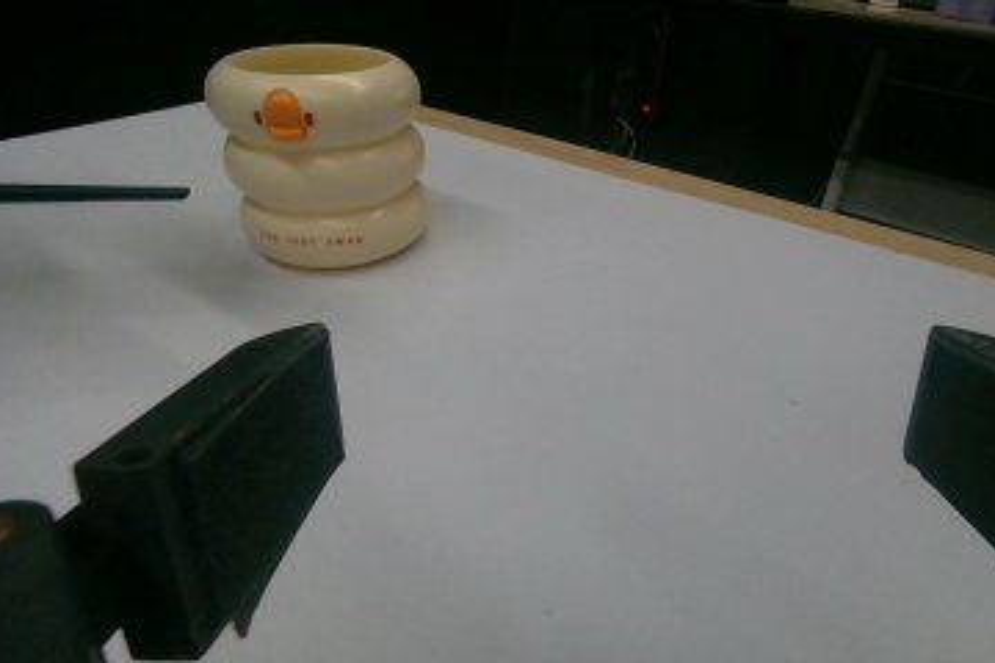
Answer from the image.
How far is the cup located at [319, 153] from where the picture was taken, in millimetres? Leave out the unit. 285
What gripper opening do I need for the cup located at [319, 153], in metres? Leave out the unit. 0.097
